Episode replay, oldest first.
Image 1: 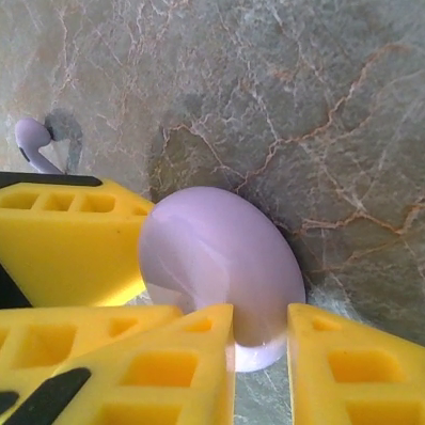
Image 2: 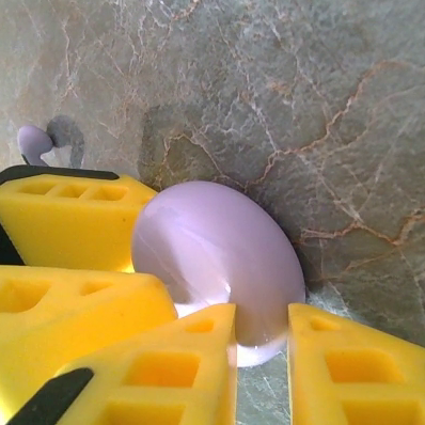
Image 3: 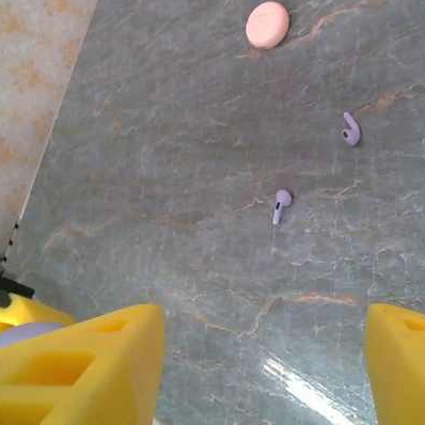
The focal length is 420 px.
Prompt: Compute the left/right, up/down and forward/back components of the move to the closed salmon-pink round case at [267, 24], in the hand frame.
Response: Right 0.4 centimeters, up 1.5 centimeters, forward 38.2 centimeters.

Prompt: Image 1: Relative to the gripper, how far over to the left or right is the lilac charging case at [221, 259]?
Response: Left 0.9 centimeters.

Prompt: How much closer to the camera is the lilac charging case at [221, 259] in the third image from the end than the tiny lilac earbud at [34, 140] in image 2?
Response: 9.4 centimeters.

